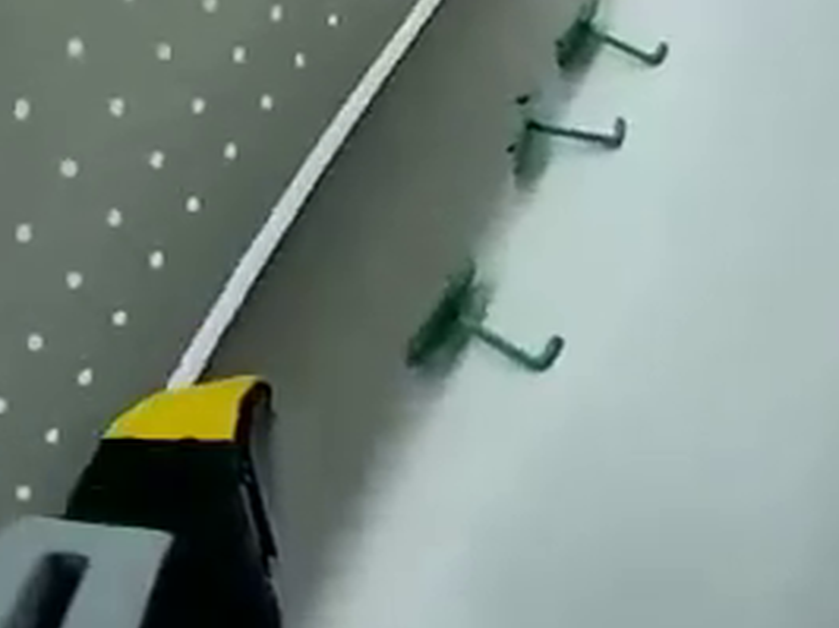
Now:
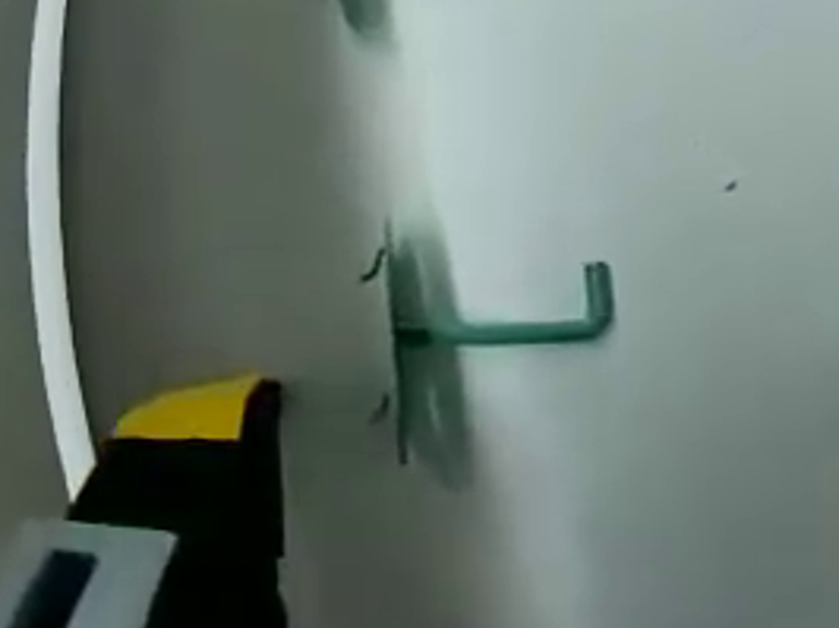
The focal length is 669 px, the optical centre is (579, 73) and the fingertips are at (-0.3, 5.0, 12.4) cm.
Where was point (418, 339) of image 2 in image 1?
[454, 318]
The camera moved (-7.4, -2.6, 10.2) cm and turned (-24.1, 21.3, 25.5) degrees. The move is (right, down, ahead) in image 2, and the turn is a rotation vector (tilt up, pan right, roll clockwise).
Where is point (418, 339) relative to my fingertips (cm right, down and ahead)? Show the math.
In image 1: (454, 318)
Lens distortion: large, but it has little effect on this depth
Corrected for the turn = (454, 318) rotated by (24.1, -21.3, -25.5) degrees = (259, 131)
Disparity in y = 131 - 339 = -208 px
Pixels from centre = 131 - 73 = 58 px
Depth = (focal length * move down - pixels from centre * move ahead) / disparity = (669 * (-2.6) - 58 * 10.2) / (-208) = (-1739.4 - 591.6) / (-208) = -2331 / (-208) = 11.2 cm
Right of the camera ≈ -2.9 cm
Down from the camera ≈ 4.8 cm
Offset = (right, down, depth) - fingertips = (-2.9, 4.8, 11.2) - (-0.3, 5.0, 12.4) = (-2.6, -0.2, -1.2) cm
Between the fingers? maybe
